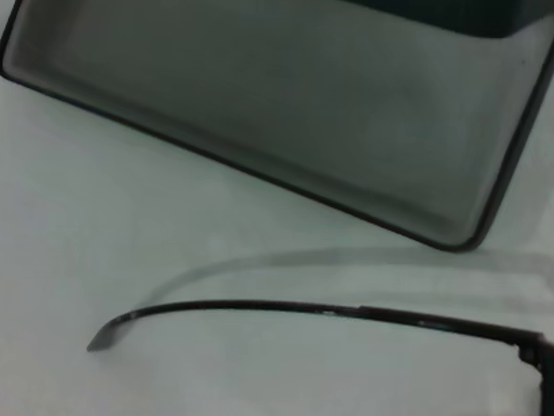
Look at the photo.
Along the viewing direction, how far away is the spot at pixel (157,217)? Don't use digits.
Two hundred sixty-seven millimetres
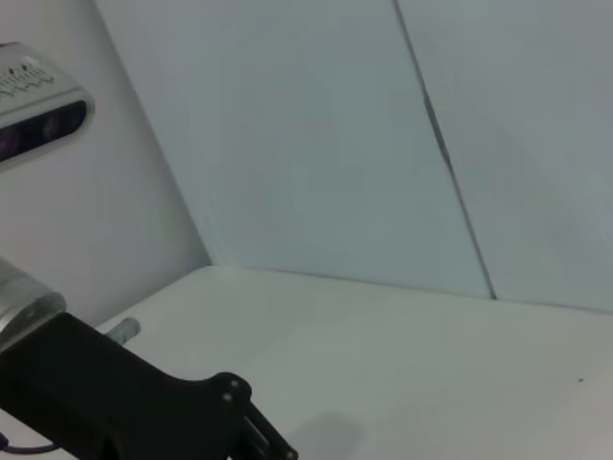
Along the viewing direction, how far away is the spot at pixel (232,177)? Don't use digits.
Eight hundred seventy-nine millimetres
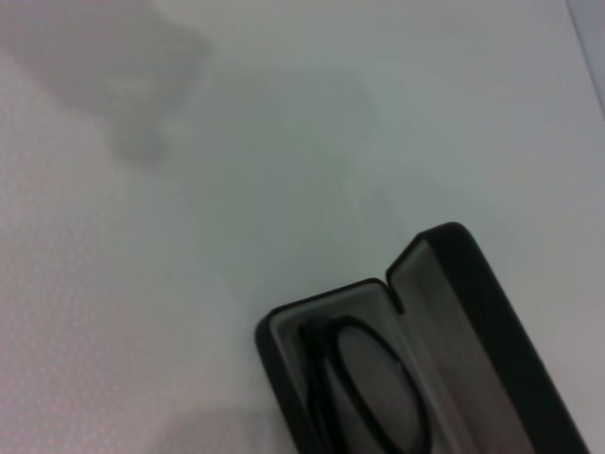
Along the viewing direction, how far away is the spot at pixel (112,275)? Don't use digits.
Two hundred thirteen millimetres
